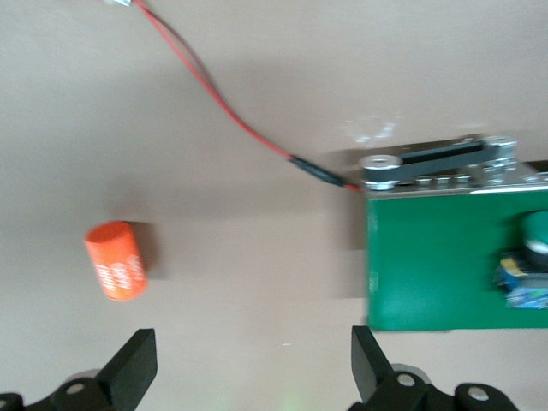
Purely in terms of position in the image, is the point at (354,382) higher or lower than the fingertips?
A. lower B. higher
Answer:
A. lower
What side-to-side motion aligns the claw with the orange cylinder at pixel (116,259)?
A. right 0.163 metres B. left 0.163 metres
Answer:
B. left 0.163 metres
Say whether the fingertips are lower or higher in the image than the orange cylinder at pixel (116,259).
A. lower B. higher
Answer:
A. lower
